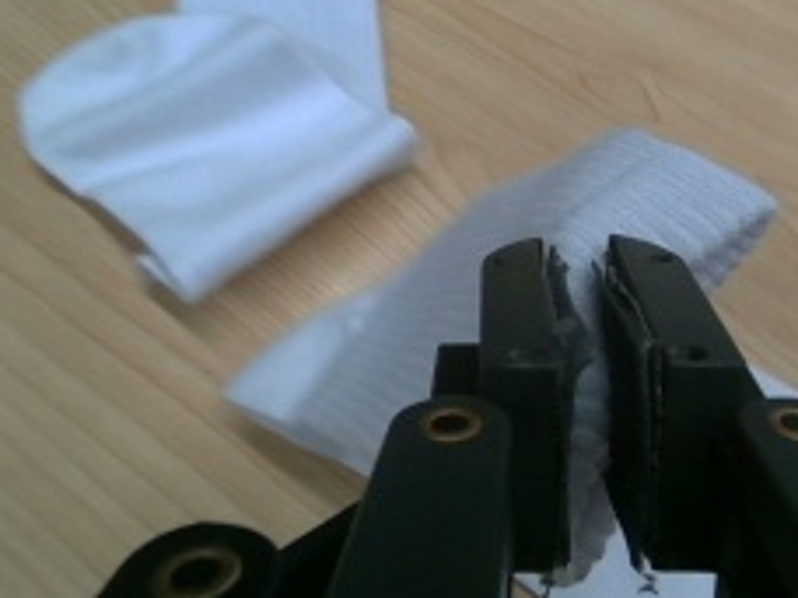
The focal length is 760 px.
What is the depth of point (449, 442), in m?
0.068
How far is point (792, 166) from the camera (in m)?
0.248
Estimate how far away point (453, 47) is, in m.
0.272
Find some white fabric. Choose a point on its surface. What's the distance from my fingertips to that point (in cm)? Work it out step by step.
Where the fingertips would meet: at (570, 302), depth ≈ 11.2 cm
White fabric: at (187, 127), depth ≈ 24.3 cm
Forward = object depth - fingertip depth = 24.3 - 11.2 = 13.1 cm
Right of the fingertips ≈ -11.2 cm
Down from the fingertips ≈ -4.8 cm
Distance = sqrt(forward^2 + right^2 + down^2) = sqrt(13.1^2 + (-11.2)^2 + (-4.8)^2) = 17.9 cm
